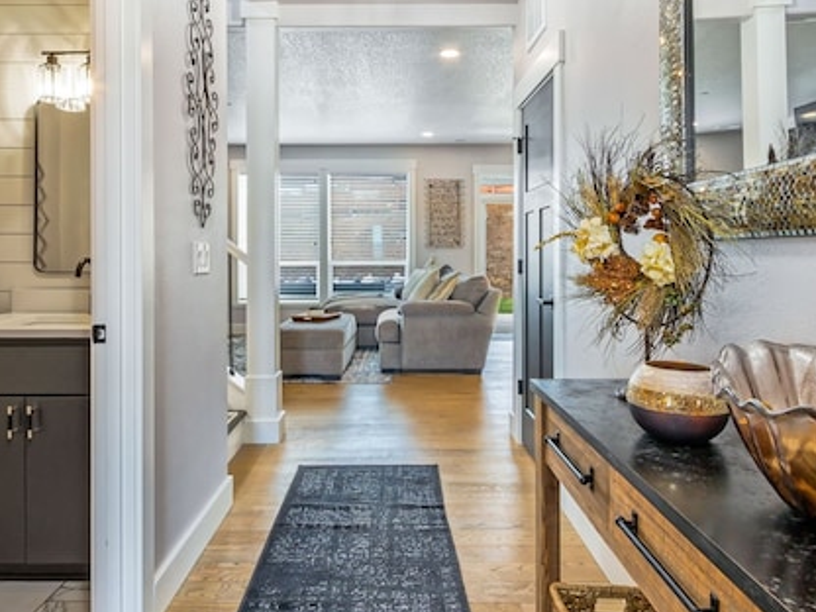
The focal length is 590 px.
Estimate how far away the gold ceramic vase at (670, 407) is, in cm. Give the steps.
Edge pixels: (626, 402), (726, 402)
Physical size ≈ 18.8 cm
Size in the image = 726 − 626 = 100 px
Depth = focal length × physical size / size in the image = 590 × 18.8 / 100 = 110.9 cm
